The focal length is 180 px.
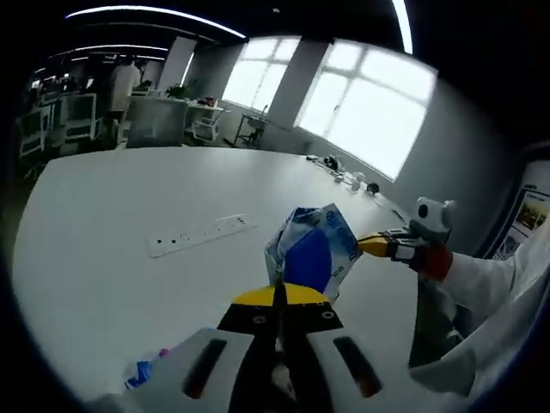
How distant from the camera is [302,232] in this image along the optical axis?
17.7cm

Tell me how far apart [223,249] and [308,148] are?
2.482 meters

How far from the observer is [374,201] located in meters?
1.260

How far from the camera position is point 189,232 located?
373mm

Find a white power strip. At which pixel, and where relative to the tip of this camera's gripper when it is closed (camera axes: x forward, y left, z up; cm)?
[196, 236], offset (25.1, 18.8, -1.9)

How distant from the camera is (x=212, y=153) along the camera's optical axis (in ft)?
2.746

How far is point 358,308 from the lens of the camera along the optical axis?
1.175 feet

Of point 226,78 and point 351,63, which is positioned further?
point 226,78

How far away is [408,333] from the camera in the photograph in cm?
30.7

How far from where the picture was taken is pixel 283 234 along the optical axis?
15.5cm

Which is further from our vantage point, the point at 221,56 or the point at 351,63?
the point at 221,56

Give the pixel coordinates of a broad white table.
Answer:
(112,258)

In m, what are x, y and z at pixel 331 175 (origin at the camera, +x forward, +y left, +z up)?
(1.397, -0.401, 0.240)

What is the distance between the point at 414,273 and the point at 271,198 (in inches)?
27.51

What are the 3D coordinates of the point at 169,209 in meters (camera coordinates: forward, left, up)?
(0.403, 0.285, -0.011)

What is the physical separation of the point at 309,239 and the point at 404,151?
2.320m

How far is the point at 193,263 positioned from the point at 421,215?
43.3cm

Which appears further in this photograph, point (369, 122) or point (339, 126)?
point (339, 126)

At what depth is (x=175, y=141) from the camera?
1.191 metres
